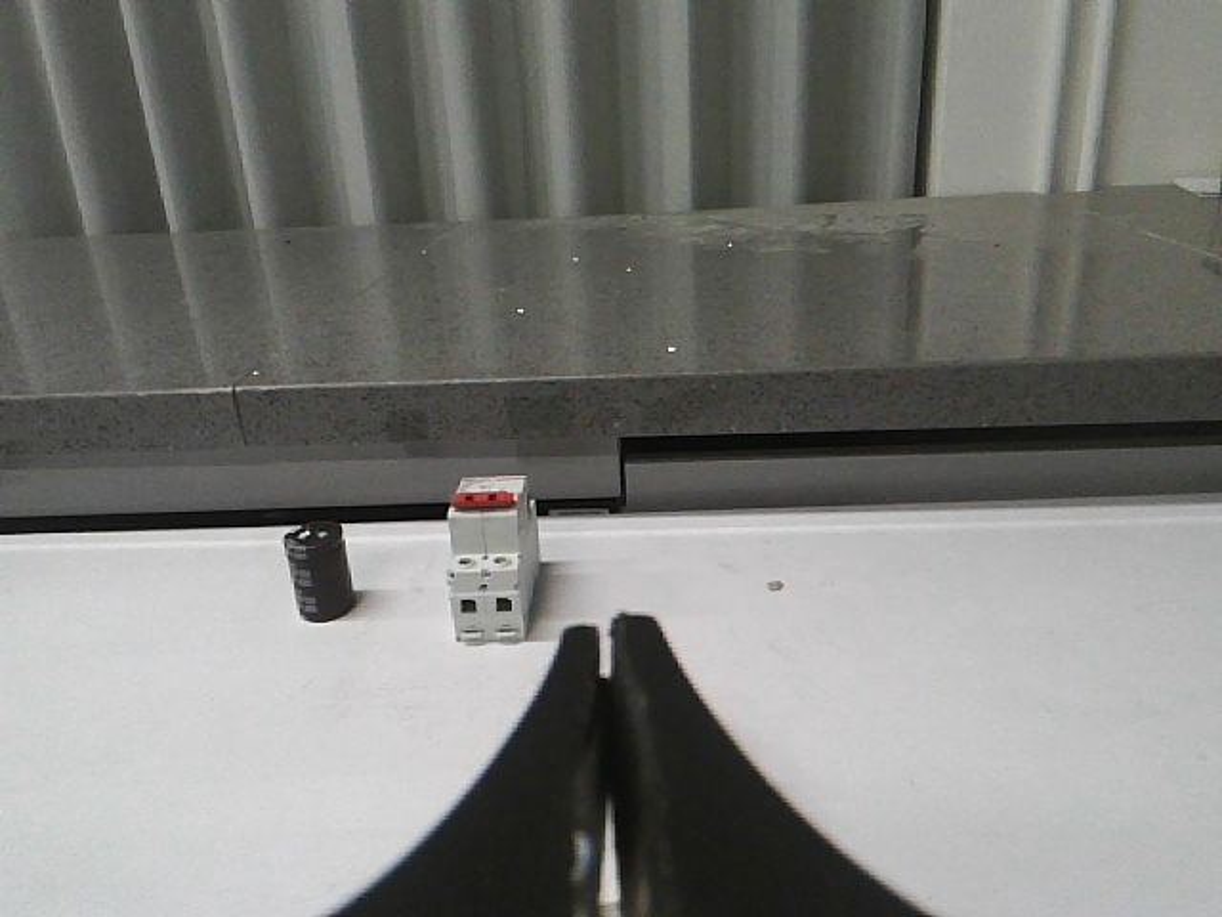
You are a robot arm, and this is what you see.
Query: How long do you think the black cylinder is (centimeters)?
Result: Around 5.2cm.
